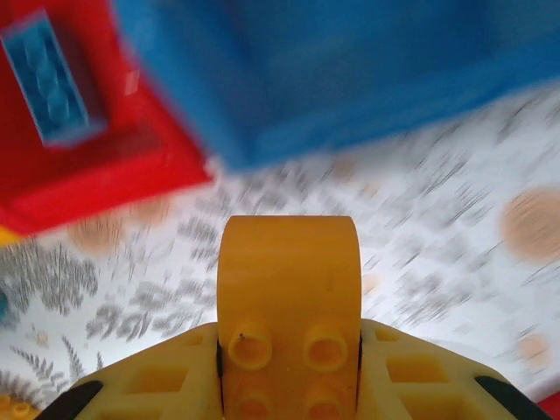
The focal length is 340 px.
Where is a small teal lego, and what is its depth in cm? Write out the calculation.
Pixel: (65, 105)
Edges: (23, 93), (86, 67)
Apparent span = sqrt((86 - 23)**2 + (93 - 67)**2) = 68 px
Actual span ~ 3.6 cm
Depth = focal length * actual span / apparent span = 340 * 3.6 / 68 = 18.0 cm
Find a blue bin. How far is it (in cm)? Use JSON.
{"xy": [275, 80], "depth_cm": 19.1}
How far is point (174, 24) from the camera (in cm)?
9.7
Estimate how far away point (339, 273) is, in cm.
7.5
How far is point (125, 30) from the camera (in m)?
0.088
